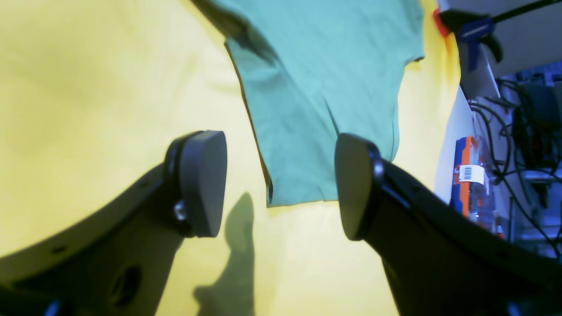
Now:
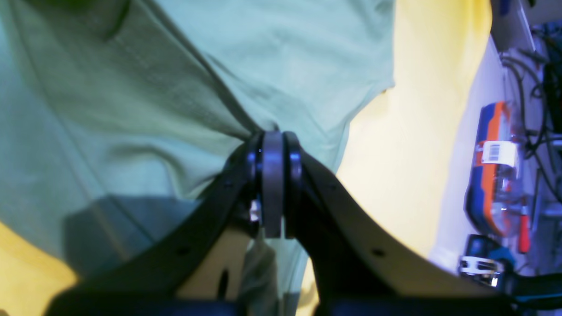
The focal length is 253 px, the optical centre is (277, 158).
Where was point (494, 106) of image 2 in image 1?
[465, 139]
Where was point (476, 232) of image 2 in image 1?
hidden
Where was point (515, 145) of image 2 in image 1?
[483, 168]
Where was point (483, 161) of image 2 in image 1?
[460, 180]
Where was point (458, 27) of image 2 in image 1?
[435, 80]
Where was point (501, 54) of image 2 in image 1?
[469, 101]
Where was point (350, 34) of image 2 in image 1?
[367, 82]
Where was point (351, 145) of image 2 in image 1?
hidden
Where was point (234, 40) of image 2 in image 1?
[310, 83]
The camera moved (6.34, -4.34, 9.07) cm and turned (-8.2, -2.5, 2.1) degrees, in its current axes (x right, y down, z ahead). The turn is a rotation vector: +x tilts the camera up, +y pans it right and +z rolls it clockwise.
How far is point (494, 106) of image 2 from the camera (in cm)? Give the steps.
Match in image 1: (465, 139)
Lens distortion: small
Corrected for the turn = (465, 139) rotated by (8.2, 2.5, -2.1) degrees = (486, 93)
Parallax in y = 93 - 106 = -13 px
Pixels from centre = 93 - 158 = -65 px
Depth = (focal length · move down - pixels from centre · move ahead) / parallax = (253 · (-4.34) - (-65) · 9.07) / (-13) = (-1098.02 - (-589.55)) / (-13) = -508.47 / (-13) = 39.1 cm
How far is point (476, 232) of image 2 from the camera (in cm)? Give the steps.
Match in image 1: hidden, so can't triangulate
Estimated depth ≈ 38.4 cm
